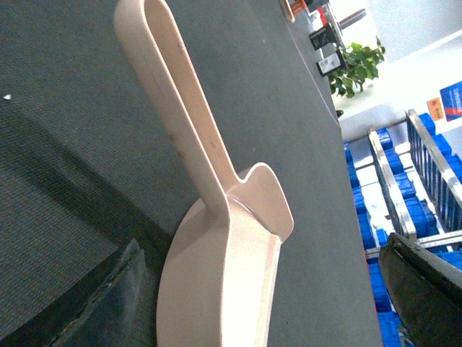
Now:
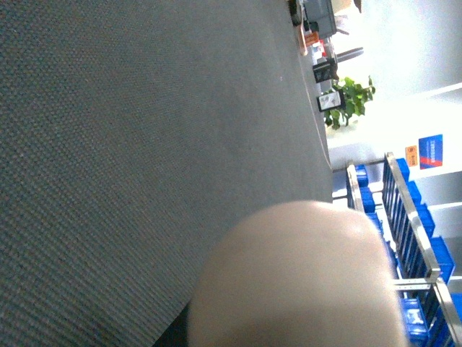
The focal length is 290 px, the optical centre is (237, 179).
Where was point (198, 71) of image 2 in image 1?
hidden
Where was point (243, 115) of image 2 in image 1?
[222, 63]
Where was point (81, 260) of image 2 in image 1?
[108, 119]
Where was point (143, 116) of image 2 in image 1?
hidden
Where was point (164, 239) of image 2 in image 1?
[160, 125]
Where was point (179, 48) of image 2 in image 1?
hidden
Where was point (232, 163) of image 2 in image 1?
[214, 95]
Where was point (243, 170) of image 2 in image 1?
[226, 103]
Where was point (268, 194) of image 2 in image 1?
[256, 127]
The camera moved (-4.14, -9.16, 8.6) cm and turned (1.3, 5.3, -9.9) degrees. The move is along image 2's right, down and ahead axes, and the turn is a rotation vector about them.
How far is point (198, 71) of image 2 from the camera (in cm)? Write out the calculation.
In image 1: hidden, so can't triangulate
Depth by eye ≈ 25.5 cm
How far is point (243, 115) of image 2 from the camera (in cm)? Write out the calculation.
In image 1: (222, 63)
Lens distortion: small
Corrected for the turn = (222, 63) rotated by (-1.3, -5.3, 9.9) degrees = (215, 67)
Parallax in y = 67 - 115 = -48 px
Pixels from centre = 67 - 179 = -112 px
Depth = (focal length · move down - pixels from centre · move ahead) / parallax = (290 · (-9.16) - (-112) · 8.6) / (-48) = (-2656.4 - (-963.2)) / (-48) = -1693.2 / (-48) = 35.3 cm
